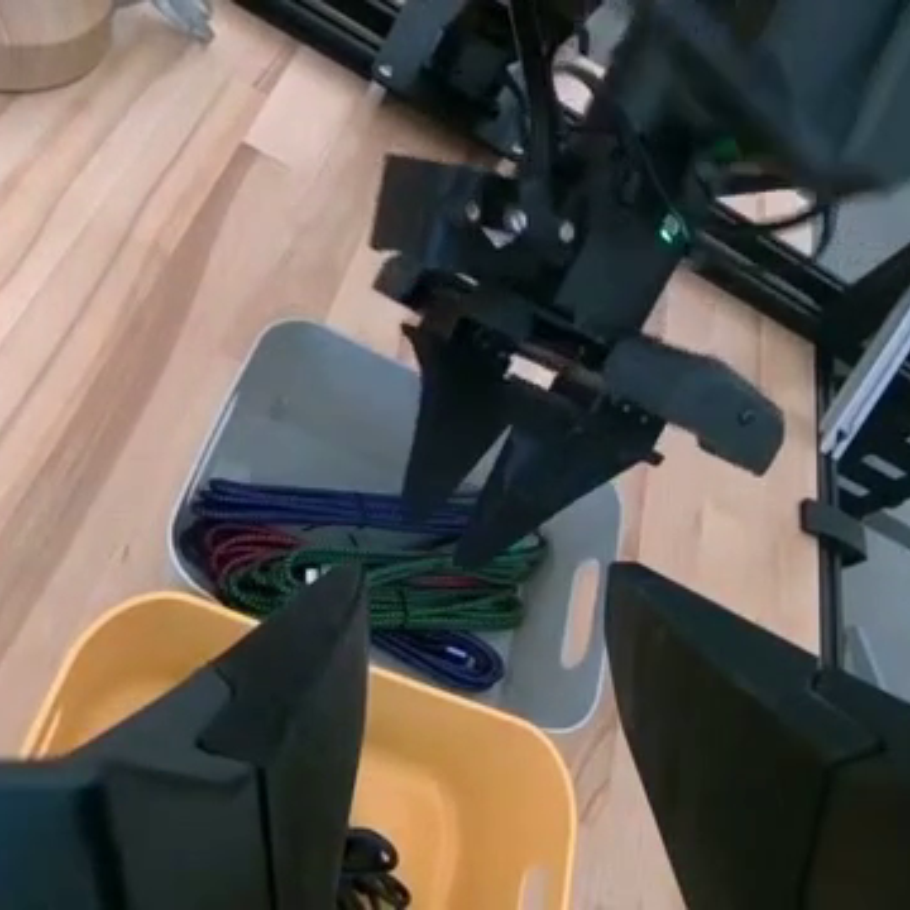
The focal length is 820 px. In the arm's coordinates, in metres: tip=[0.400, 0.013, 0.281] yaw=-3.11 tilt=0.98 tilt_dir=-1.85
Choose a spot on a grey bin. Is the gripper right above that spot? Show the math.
Grey bin: pixel (314, 425)
Going straight down, the gripper lands at: (159, 851)
Error right in the image ≈ 0.043 m
Error up in the image ≈ 0.203 m
Image right, in the arm's axes = (cos(yaw), sin(yaw)) = (cos(-3.11), sin(-3.11)) = (-1.000, -0.032)
Image up, in the arm's axes = (-sin(yaw), cos(yaw)) = (0.032, -1.000)
Move = error right × image right + error up × image up = 0.043 × (-1.000, -0.032) + 0.203 × (0.032, -1.000) = (-0.037, -0.204) m
Goal = tip + move = (0.400, 0.013) + (-0.037, -0.204) = (0.363, -0.191) m
Distance to move = √((-0.037)² + (-0.204)²) = 0.207 m
Lined up (within 0.02 m)? 0.207 ≥ 0.02, so no
